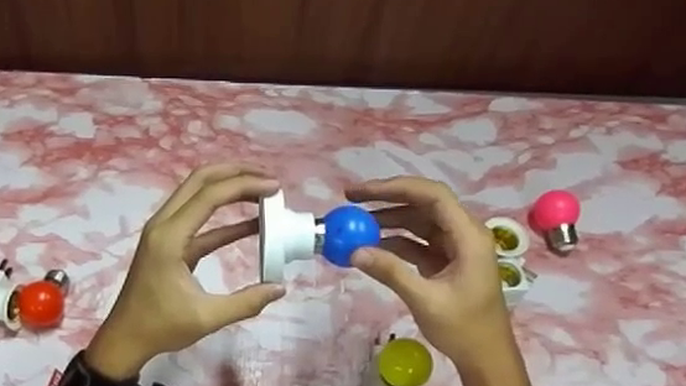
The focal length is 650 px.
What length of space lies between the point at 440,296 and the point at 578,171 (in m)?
0.445

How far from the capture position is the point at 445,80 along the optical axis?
89.6 centimetres

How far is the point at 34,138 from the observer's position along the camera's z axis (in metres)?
0.714

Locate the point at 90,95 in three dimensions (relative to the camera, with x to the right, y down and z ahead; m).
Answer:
(-0.303, -0.122, 0.765)

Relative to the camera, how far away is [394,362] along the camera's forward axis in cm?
55.9

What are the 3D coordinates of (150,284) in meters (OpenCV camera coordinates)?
(-0.125, 0.059, 0.413)

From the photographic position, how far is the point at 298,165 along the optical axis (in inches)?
30.12

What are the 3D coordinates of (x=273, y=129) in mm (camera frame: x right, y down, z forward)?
(-84, -75, 792)

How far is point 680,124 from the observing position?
0.915m

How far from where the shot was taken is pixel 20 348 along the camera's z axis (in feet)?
1.853

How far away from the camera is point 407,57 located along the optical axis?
86.7 cm

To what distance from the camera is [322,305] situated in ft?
2.175

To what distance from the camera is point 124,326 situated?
1.356 feet

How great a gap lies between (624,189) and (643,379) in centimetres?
23.4
